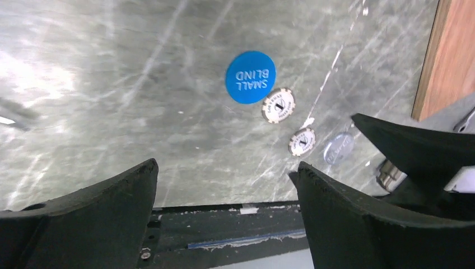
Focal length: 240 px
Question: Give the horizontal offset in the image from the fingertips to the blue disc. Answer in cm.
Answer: 1.9 centimeters right

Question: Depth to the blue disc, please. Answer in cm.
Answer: ~22.3 centimeters

